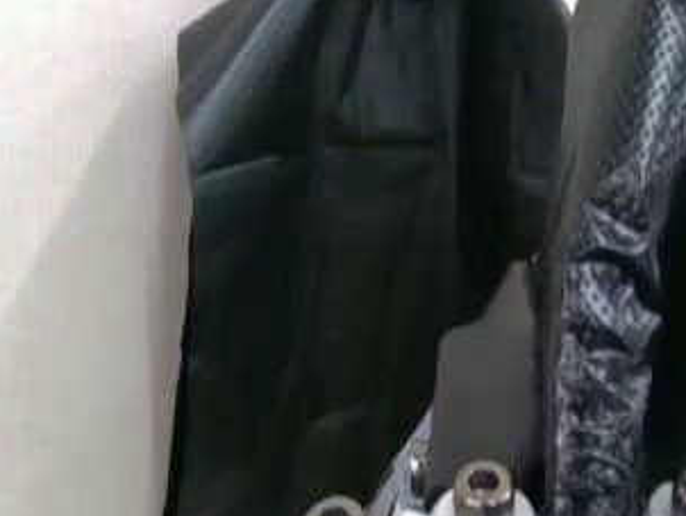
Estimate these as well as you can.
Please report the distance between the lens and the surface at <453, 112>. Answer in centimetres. ~38.9 cm.
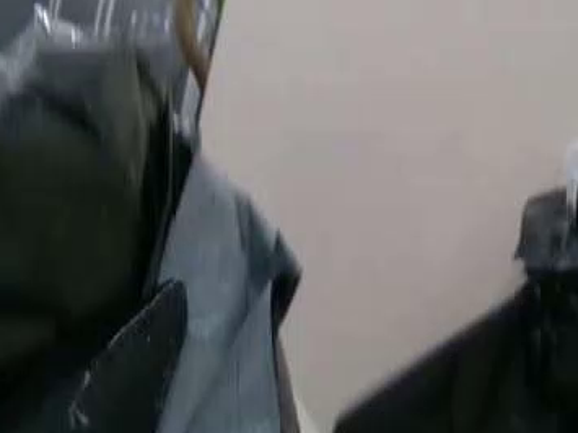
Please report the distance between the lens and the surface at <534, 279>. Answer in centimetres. ~34.8 cm.
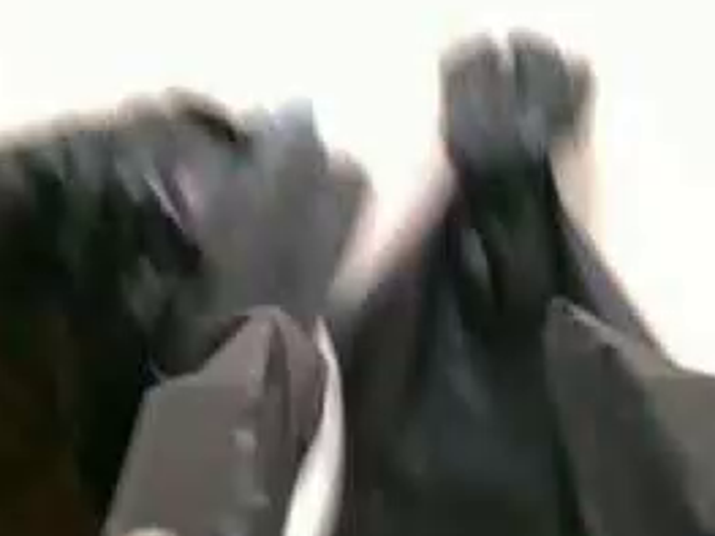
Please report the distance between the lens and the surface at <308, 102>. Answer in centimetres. ~51.9 cm.
